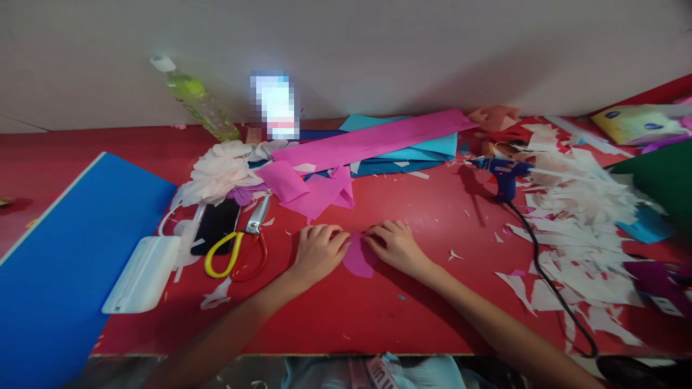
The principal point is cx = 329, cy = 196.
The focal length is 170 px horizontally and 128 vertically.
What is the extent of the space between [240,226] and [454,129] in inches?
22.15

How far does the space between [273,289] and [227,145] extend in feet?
1.370

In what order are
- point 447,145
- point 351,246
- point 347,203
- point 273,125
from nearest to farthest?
point 351,246 → point 347,203 → point 447,145 → point 273,125

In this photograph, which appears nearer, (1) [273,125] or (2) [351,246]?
(2) [351,246]

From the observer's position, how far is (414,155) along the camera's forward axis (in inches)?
15.98

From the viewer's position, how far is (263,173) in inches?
15.29

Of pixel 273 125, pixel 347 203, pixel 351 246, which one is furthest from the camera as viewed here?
pixel 273 125

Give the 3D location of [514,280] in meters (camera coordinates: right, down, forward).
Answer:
(0.319, 0.192, 0.292)

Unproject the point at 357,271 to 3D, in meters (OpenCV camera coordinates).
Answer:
(0.048, 0.175, 0.299)

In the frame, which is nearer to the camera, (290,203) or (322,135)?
(290,203)

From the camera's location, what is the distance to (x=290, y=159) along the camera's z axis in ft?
1.319

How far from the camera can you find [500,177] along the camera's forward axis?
0.345m

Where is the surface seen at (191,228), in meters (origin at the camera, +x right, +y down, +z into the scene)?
(-0.280, 0.086, 0.342)

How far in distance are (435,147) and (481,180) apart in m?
0.147

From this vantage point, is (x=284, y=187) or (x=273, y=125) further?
(x=273, y=125)

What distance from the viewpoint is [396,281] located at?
288 mm

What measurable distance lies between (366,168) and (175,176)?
471 millimetres

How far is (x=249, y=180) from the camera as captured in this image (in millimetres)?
377

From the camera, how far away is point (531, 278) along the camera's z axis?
0.965ft

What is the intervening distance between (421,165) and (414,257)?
28.6 cm

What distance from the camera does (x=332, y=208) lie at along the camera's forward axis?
0.359 metres

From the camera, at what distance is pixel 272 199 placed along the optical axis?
14.88 inches

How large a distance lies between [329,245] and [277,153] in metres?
0.300
